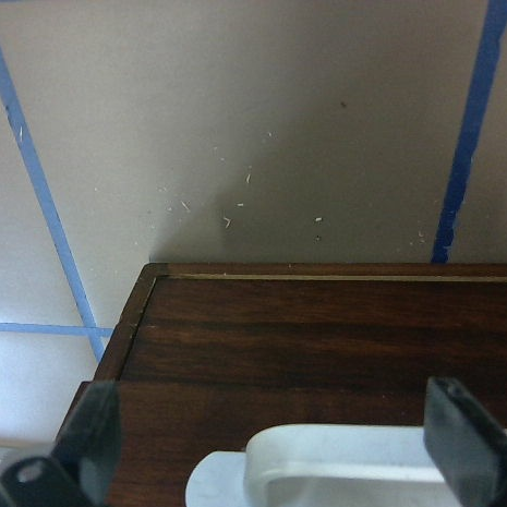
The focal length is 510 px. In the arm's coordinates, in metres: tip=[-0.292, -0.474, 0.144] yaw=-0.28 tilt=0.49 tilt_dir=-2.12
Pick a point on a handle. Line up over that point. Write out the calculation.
Handle: pixel (275, 436)
Where the gripper would land: (298, 161)
Gap right in the picture ≈ 0.002 m
Gap up in the picture ≈ -0.029 m
Picture right, in the arm's axes = (cos(yaw), sin(yaw)) = (cos(-0.28), sin(-0.28)) = (0.961, -0.276)
Picture up, in the arm's axes = (-sin(yaw), cos(yaw)) = (0.276, 0.961)
Move = gap right × picture right + gap up × picture up = 0.002 × (0.961, -0.276) + (-0.029) × (0.276, 0.961) = (-0.006, -0.028) m
Goal = tip + move = (-0.292, -0.474) + (-0.006, -0.028) = (-0.298, -0.502) m
Distance to move = √((-0.006)² + (-0.028)²) = 0.029 m
Lined up before moving (within 0.02 m)? 0.029 ≥ 0.02, so no
